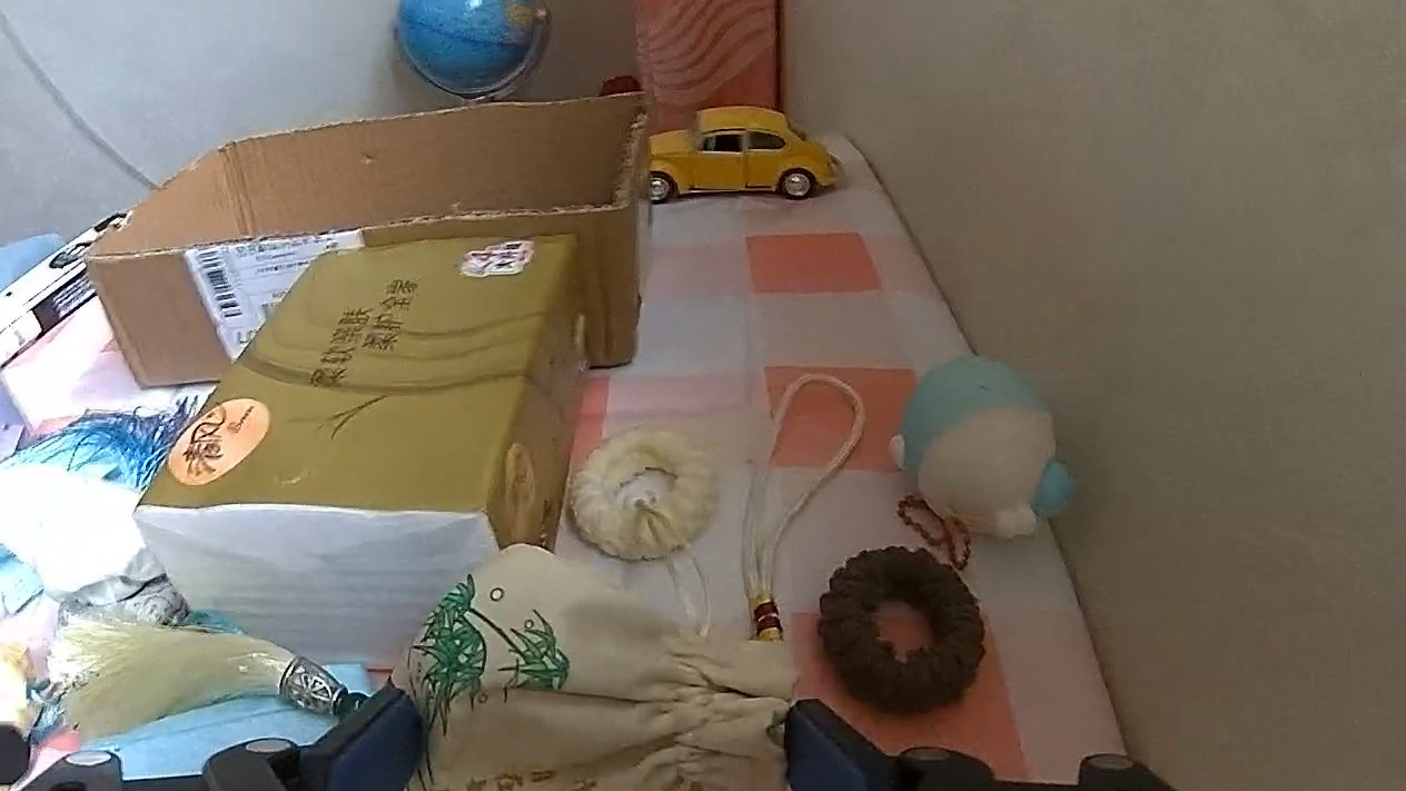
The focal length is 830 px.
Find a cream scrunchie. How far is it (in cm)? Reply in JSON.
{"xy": [644, 496], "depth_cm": 24.3}
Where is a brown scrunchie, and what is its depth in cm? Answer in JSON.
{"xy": [906, 643], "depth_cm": 20.0}
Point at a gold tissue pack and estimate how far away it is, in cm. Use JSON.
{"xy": [388, 413], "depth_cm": 19.2}
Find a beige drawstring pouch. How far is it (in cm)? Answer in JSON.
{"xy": [588, 713], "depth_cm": 12.7}
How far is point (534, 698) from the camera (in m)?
0.125
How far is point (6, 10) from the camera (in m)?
0.976
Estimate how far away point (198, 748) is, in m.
0.157
